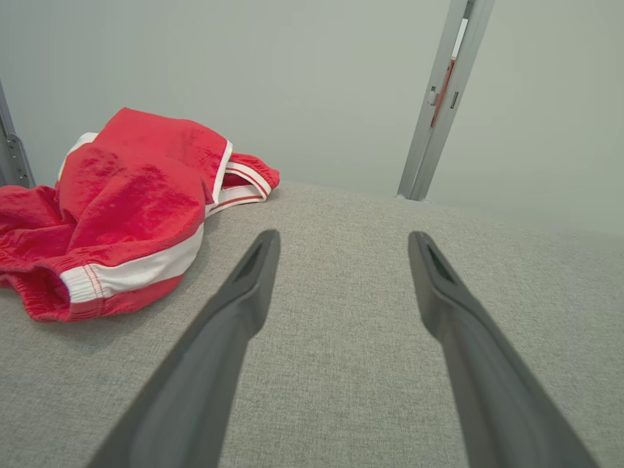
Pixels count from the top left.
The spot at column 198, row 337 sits 6.7 cm from the camera.
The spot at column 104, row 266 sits 21.0 cm from the camera.
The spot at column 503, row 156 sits 70.5 cm from the camera.
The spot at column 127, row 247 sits 22.1 cm from the camera.
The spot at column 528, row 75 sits 60.8 cm from the camera.
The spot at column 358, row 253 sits 32.7 cm from the camera.
